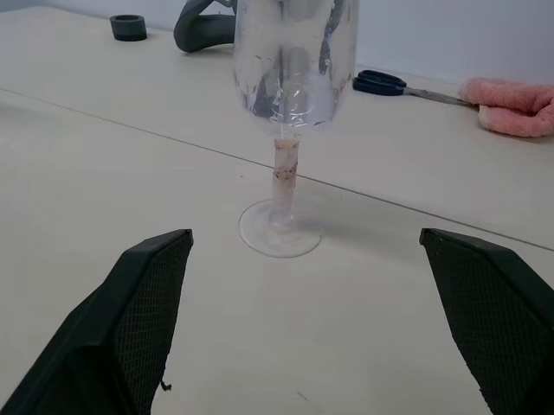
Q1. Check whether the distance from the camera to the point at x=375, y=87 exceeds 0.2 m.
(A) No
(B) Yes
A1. B

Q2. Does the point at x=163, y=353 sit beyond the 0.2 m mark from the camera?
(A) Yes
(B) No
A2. B

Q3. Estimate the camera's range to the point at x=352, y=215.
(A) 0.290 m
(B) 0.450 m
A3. A

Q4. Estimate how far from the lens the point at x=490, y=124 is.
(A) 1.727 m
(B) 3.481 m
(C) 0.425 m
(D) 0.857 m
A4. C

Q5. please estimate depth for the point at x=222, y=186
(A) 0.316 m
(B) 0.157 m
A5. A

